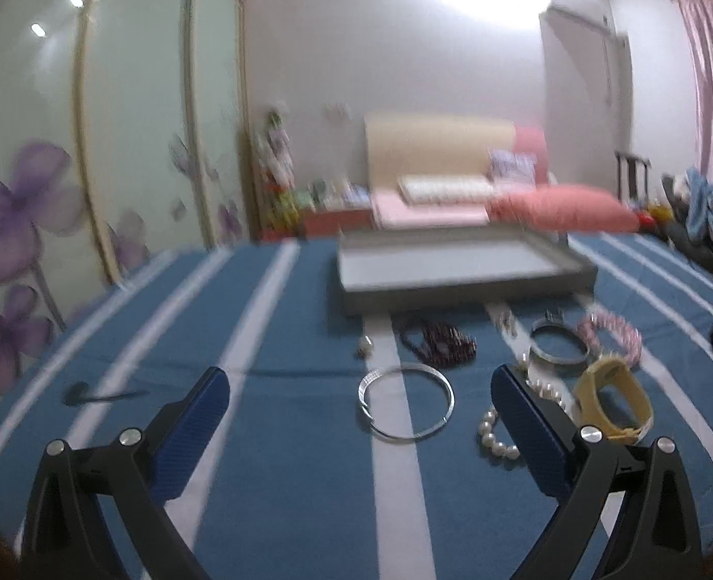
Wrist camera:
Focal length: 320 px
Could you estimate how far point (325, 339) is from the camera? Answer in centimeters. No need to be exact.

29 cm

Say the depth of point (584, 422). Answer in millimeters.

166 mm

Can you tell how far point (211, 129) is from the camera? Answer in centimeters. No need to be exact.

146 cm

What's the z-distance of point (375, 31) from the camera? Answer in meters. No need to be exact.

1.72 m

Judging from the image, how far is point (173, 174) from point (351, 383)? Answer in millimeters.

1363 mm

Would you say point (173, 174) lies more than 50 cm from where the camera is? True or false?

true

